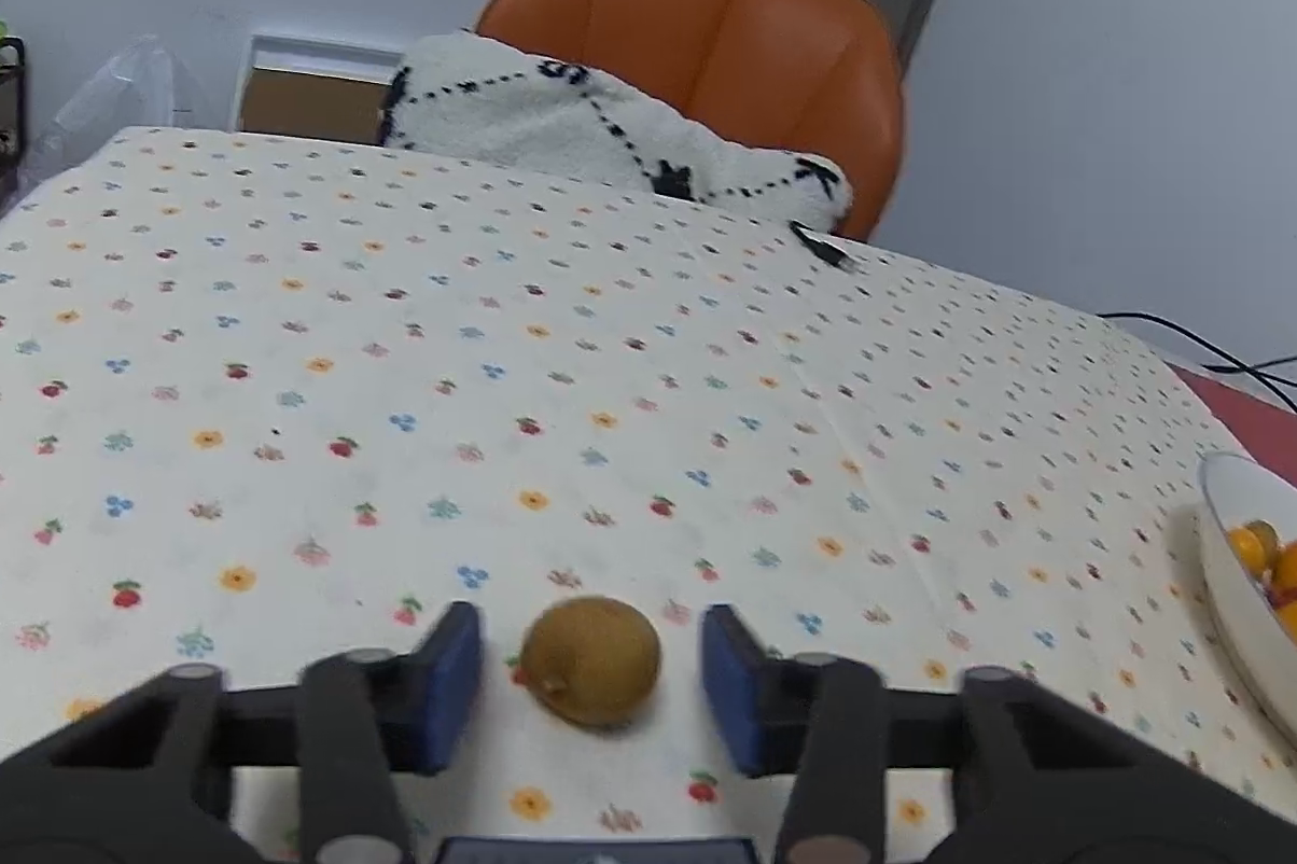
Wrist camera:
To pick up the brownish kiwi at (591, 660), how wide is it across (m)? 0.028
